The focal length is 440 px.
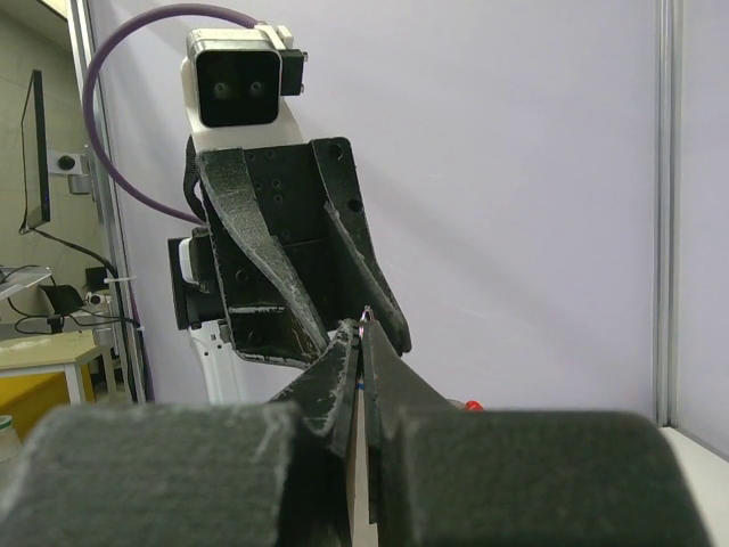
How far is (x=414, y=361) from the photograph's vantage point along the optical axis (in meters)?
0.856

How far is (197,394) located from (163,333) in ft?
0.429

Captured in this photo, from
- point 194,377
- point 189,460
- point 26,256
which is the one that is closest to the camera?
point 189,460

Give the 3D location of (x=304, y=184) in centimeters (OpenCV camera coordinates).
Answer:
(-3.2, -4.8, 23.0)

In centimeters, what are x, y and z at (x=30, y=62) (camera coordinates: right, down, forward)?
(-256.5, -163.7, 335.4)

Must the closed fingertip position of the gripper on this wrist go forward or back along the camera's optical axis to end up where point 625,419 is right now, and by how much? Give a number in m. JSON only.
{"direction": "back", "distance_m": 0.115}

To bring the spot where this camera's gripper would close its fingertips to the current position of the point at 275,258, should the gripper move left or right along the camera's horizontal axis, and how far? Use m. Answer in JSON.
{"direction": "left", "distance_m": 0.037}

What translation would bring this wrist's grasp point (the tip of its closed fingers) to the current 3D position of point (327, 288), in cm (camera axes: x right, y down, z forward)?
(-1.9, -1.1, 8.4)

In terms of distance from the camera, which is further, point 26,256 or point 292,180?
point 26,256

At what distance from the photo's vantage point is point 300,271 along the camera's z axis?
22.9 centimetres

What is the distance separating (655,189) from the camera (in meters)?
0.835

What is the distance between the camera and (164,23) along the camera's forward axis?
74.3 centimetres

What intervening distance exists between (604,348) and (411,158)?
533 mm

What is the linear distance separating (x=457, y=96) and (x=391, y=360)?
78.2 cm

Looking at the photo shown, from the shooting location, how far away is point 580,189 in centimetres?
82.7

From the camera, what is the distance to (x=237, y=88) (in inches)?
8.70

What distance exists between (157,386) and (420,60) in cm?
75.9

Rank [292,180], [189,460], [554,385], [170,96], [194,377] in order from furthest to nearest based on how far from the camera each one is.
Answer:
1. [554,385]
2. [194,377]
3. [170,96]
4. [292,180]
5. [189,460]

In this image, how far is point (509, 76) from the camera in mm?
790

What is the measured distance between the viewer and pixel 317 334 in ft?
0.534

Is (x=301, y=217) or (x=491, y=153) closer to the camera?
(x=301, y=217)

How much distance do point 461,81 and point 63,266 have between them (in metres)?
3.905

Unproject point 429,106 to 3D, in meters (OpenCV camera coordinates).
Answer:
(0.114, -0.304, 0.789)

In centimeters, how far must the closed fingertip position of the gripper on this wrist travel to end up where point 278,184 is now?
10.8

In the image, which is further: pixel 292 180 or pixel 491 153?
pixel 491 153

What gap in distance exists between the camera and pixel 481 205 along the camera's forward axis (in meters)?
0.821

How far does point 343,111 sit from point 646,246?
632 mm
